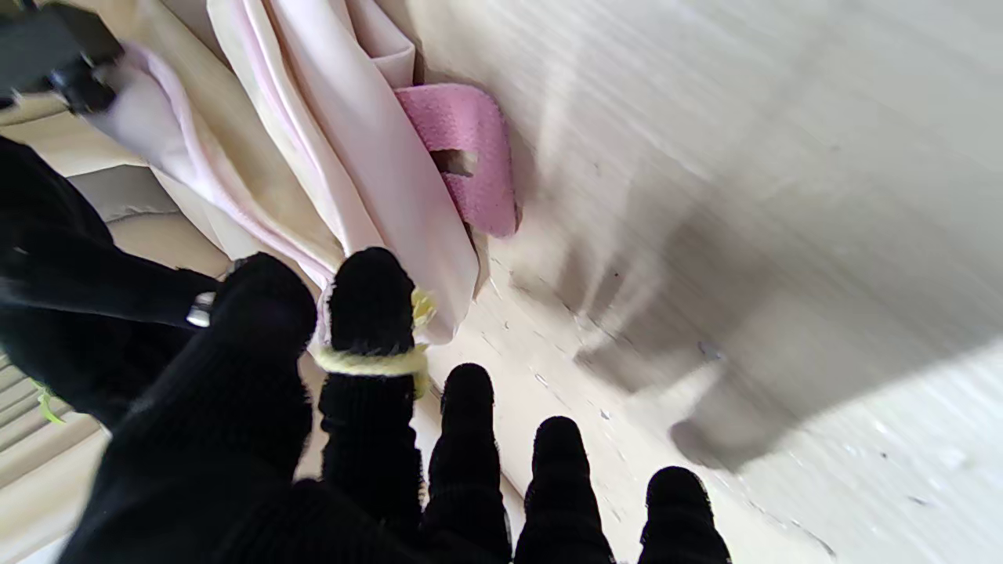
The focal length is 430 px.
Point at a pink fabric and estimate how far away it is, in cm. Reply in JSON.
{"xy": [454, 114], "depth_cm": 14.6}
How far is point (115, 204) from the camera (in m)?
0.593
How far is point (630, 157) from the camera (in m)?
0.102
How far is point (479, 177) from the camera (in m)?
0.154
